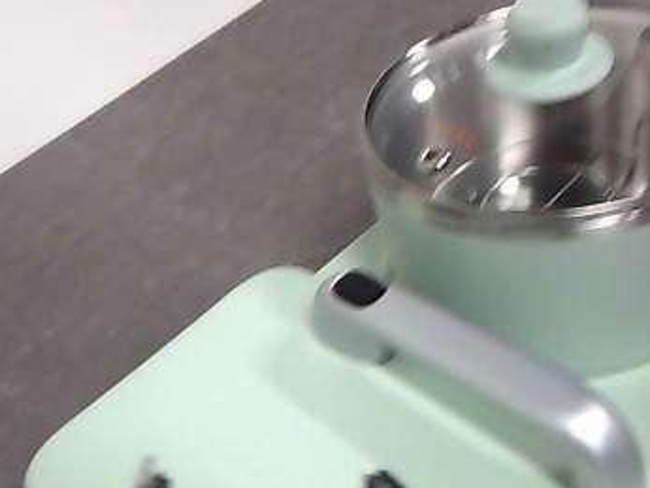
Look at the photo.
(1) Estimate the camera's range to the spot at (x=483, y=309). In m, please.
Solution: 0.357 metres
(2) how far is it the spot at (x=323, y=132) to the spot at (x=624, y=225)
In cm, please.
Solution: 36.1 centimetres
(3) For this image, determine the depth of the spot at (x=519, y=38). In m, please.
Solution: 0.348 metres
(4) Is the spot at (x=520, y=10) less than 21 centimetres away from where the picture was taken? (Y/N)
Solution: N
